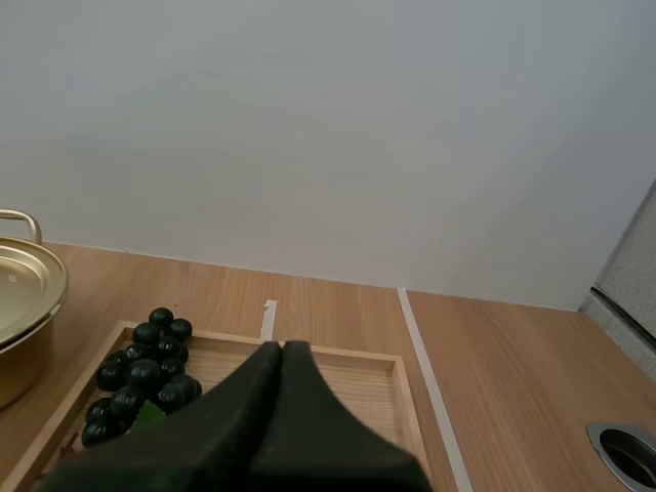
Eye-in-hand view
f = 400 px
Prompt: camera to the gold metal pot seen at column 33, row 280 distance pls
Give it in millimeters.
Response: 313 mm

